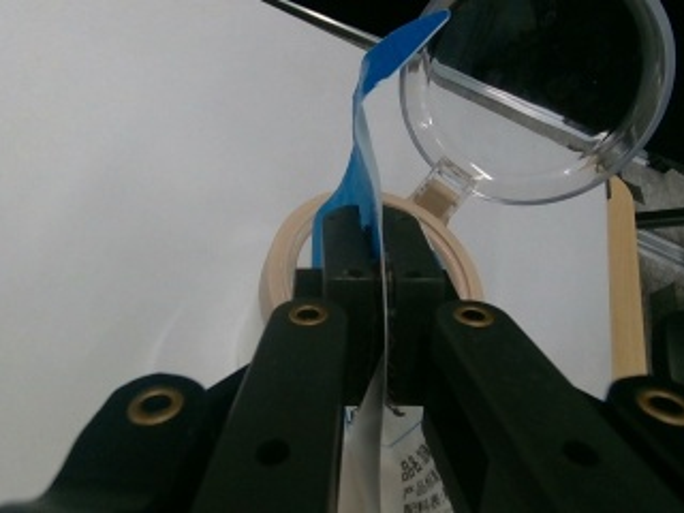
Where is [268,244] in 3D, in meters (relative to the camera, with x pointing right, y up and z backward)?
(-0.042, 0.007, -0.262)

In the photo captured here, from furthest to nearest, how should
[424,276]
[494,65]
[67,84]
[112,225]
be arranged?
[67,84]
[112,225]
[494,65]
[424,276]

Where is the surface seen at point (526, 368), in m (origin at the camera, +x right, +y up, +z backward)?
(0.026, -0.016, -0.066)

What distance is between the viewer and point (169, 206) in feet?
0.84

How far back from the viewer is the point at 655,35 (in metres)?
0.13

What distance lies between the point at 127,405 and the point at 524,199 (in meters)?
0.14

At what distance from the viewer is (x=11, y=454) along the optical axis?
0.18m

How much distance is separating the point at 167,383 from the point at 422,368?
0.149 ft

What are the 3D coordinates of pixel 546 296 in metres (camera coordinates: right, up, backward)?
(0.134, -0.026, -0.307)

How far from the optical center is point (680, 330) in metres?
0.38

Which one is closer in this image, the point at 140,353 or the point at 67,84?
the point at 140,353

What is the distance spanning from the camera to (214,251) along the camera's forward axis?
250 mm

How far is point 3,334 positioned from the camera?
200 millimetres

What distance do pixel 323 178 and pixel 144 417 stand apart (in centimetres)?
25.1

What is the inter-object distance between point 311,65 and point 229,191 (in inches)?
5.36

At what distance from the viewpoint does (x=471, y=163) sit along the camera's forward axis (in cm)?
17.1

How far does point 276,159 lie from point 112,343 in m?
0.15

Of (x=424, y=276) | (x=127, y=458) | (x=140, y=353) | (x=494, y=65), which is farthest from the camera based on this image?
(x=140, y=353)

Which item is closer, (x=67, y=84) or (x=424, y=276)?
(x=424, y=276)

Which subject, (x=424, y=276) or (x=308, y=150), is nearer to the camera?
(x=424, y=276)

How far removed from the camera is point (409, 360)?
8.7cm

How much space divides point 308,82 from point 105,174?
0.16m

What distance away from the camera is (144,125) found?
10.86 inches
